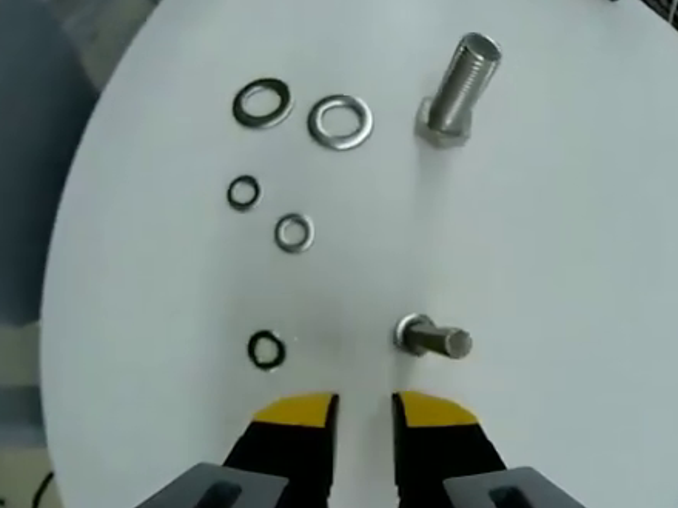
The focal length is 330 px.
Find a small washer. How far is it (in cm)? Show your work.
Pixel: (349, 142)
Opposite edges: (308, 122), (372, 122)
Span in pixels = 372 - 308 = 64 px
True span: about 3.4 cm
Distance = focal length * true span / span in pixels = 330 * 3.4 / 64 = 17.5 cm
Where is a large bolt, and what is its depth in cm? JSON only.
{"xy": [444, 119], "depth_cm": 15.2}
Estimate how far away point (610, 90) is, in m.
0.194
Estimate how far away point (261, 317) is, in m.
0.147
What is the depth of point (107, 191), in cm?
15.3
